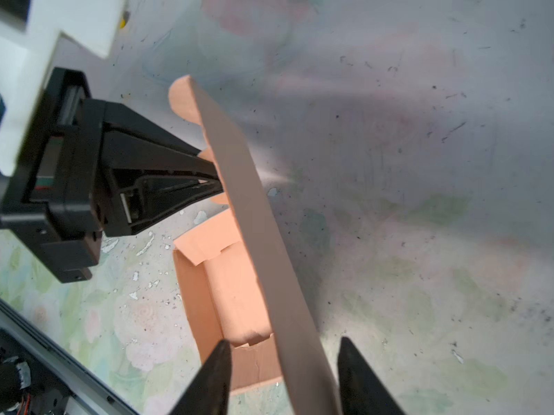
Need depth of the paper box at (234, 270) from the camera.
10.4 inches.
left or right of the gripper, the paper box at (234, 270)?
Left.
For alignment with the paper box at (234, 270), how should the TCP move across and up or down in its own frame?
1.9 inches to the left, then 3.2 inches down.
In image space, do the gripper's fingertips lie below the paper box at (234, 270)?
Yes.
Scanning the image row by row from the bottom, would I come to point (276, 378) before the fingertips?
Yes.
